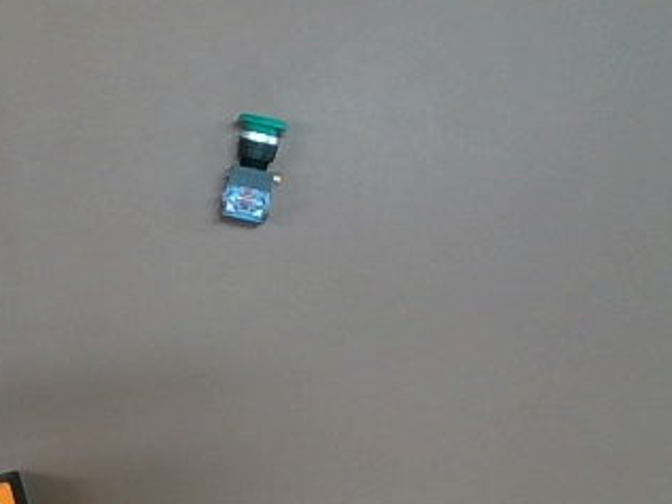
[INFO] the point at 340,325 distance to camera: 652 millimeters
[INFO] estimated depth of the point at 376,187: 651 millimeters
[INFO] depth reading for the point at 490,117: 660 millimeters
